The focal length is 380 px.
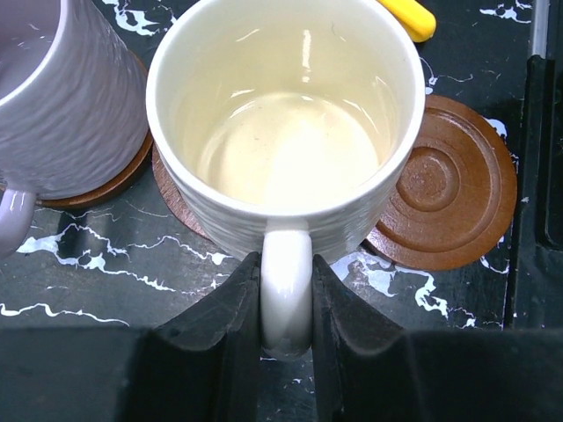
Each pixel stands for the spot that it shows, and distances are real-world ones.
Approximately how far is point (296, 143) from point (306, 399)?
14.3 centimetres

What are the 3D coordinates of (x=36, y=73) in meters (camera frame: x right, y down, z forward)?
(-0.087, -0.049, 0.137)

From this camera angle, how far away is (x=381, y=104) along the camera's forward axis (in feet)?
0.491

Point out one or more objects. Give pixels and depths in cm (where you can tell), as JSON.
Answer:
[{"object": "brown wooden coaster", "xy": [176, 198]}, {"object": "lilac mug", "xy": [23, 88], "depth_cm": 13.5}]

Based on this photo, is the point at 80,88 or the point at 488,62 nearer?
the point at 80,88

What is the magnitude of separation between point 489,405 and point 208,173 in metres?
0.146

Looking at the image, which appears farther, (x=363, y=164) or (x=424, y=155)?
(x=424, y=155)

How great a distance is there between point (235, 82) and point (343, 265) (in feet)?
0.402

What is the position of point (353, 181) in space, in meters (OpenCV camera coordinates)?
(0.030, -0.012, 0.161)

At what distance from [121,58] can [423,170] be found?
0.584 ft

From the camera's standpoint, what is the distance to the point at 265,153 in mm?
167

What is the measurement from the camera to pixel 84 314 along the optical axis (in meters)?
0.217

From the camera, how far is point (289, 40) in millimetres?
153

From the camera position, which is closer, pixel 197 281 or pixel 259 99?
pixel 259 99

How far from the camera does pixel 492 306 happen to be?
0.226 meters

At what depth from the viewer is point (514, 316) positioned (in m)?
0.227

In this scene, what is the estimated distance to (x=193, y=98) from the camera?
0.485ft

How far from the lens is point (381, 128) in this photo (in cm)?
15.5
